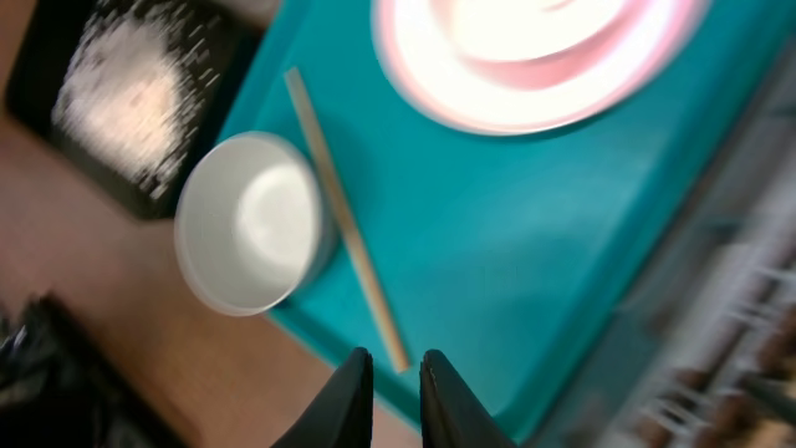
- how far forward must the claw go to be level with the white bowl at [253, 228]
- Around 21.7 cm
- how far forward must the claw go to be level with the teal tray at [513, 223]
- Around 15.5 cm
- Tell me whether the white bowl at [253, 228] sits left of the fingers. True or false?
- True
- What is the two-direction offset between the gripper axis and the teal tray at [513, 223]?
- 7.2 cm right, 3.3 cm down
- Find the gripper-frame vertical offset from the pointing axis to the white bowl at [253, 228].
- 6.6 cm down
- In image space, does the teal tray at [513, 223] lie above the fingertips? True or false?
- True
